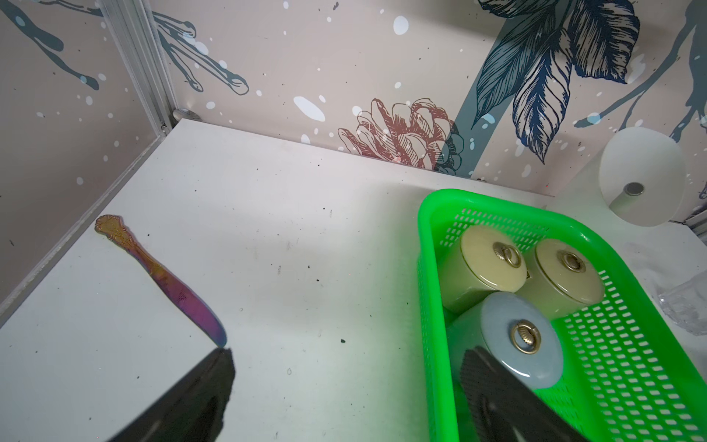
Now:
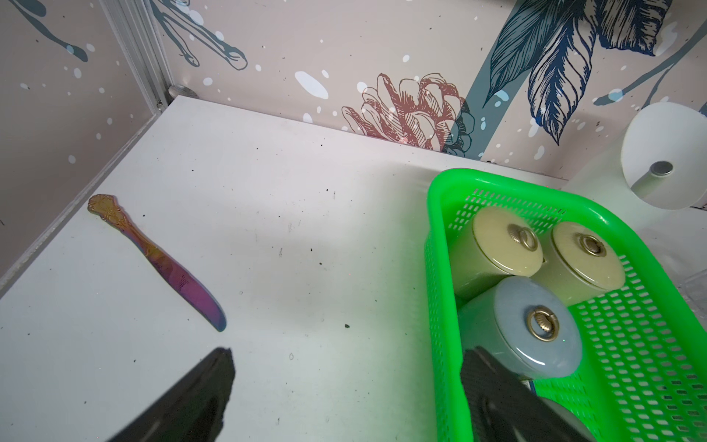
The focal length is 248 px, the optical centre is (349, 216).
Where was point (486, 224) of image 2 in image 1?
[473, 242]
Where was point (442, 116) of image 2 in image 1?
[433, 137]
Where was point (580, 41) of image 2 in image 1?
[557, 71]
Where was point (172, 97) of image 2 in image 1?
[177, 120]
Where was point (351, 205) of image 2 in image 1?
[347, 223]
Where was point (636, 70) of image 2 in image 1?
[610, 96]
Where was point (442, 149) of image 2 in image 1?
[434, 168]
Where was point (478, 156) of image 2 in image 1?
[469, 174]
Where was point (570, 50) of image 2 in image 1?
[549, 78]
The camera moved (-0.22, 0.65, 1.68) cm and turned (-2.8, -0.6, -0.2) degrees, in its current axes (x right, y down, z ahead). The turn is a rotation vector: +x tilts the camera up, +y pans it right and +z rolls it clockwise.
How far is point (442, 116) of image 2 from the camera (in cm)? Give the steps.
Same point in image 1: (433, 137)
Lens distortion: small
Corrected for the turn = (433, 137) rotated by (2.8, 0.6, 0.2) degrees = (438, 123)
Disparity in y = 123 − 116 = 7 px, too small to triangulate
Depth ≈ 47.0 cm
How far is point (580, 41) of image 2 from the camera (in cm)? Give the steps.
Same point in image 1: (557, 71)
Lens distortion: small, but non-square pixels can throw off triangulation
Depth ≈ 38.0 cm
